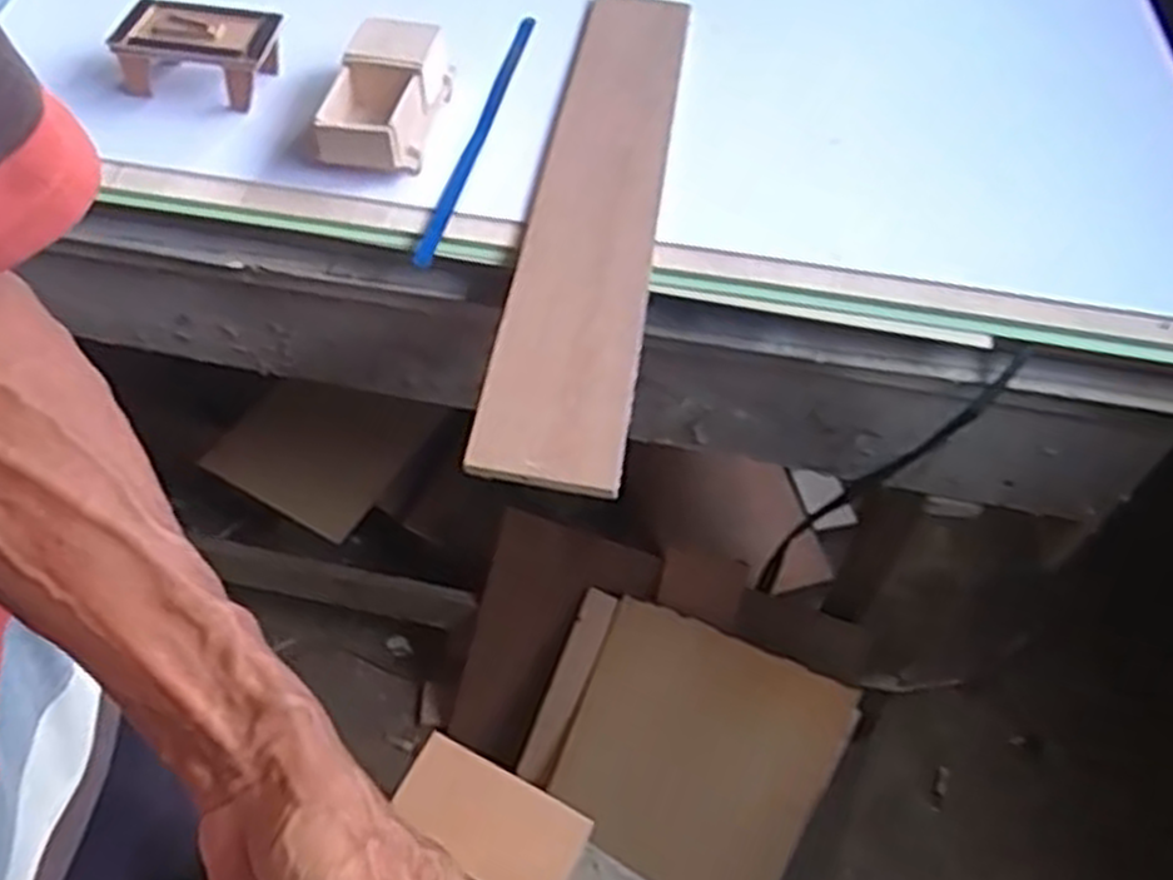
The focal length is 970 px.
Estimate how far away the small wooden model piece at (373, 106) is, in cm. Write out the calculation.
Opposite edges: (381, 19), (381, 173)
Actual span ≈ 11.1 cm
Apparent span = 173 − 19 = 154 px
Distance from the camera = focal length × actual span / apparent span = 970 × 11.1 / 154 = 69.9 cm
